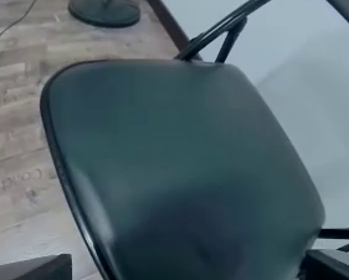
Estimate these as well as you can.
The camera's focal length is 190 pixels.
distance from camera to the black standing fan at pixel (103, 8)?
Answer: About 93.8cm.
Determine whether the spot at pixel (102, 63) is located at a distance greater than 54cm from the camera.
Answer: No.
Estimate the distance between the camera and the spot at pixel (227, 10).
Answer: About 74.7cm.
